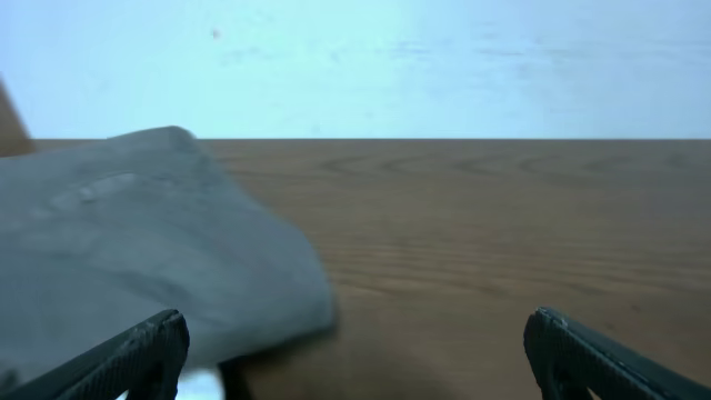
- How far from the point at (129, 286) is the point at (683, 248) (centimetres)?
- My estimate is 49.7 centimetres.
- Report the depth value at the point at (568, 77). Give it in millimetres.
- About 558 millimetres.
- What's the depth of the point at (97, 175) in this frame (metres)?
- 0.239 metres, roughly.
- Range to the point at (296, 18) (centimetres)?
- 51.0 centimetres.
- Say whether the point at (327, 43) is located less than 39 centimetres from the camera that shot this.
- no
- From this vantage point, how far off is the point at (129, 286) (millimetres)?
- 170 millimetres or so.
